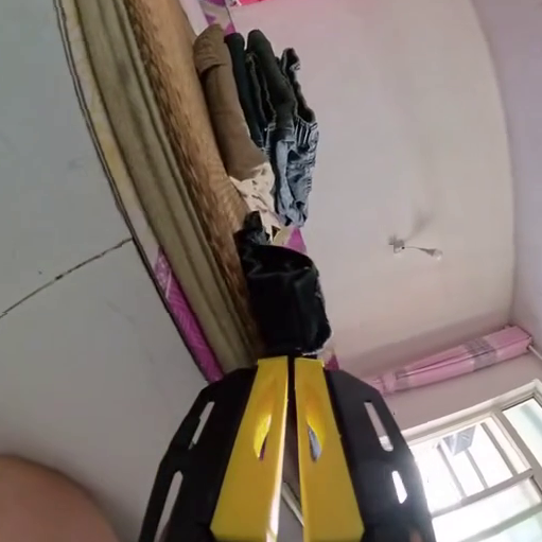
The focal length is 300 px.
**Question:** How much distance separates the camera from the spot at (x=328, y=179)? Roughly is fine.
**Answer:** 3.0 metres from the camera.

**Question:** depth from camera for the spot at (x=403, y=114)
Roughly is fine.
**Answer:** Roughly 2.7 metres from the viewpoint.

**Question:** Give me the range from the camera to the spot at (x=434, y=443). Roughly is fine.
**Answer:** Approximately 2.7 metres.

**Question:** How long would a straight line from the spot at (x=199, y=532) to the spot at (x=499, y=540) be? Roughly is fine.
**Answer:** Just about 3.4 metres.

